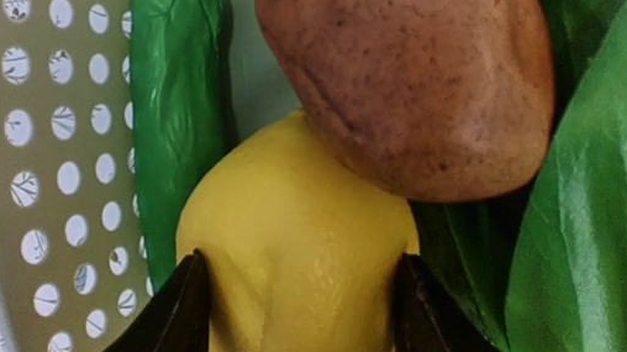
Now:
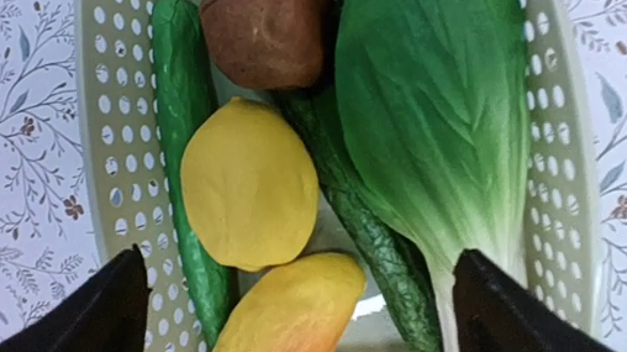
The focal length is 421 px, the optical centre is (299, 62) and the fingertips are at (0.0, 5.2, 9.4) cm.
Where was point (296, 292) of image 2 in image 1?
out of view
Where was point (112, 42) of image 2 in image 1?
[47, 58]
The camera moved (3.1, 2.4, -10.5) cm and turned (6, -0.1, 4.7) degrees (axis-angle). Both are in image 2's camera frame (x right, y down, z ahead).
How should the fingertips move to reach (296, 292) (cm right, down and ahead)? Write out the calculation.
Same point in image 1: out of view, so can't triangulate
Depth by eye: about 17.5 cm
Right of the camera: about -0.1 cm
Down from the camera: about 10.6 cm
From the fingertips = (right, down, depth) - fingertips = (-0.1, 10.6, 17.5) - (0.0, 5.2, 9.4) = (-0.1, 5.4, 8.1) cm
Would the fingertips close on that exact spot? no
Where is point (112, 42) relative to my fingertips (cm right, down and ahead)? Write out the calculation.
Same point in image 1: (47, 58)
Lens distortion: large, but it mostly cancels out here
With the camera's turn undone = (47, 58) rotated by (-6, 0.1, -4.7) degrees = (49, 123)
Shift in y = 123 - 42 = 81 px
Pixels from centre = 123 - 62 = 61 px
Depth = (focal length * move down - pixels from centre * move ahead) / shift = (421 * 2.4 - 61 * (-10.5)) / 81 = (1010.4 - (-640.5)) / 81 = 1650.9 / 81 = 20.4 cm
Right of the camera: about -9.7 cm
Down from the camera: about -1.0 cm
From the fingertips = (right, down, depth) - fingertips = (-9.7, -1.0, 20.4) - (0.0, 5.2, 9.4) = (-9.7, -6.2, 11.0) cm
Would the fingertips close on that exact spot? no
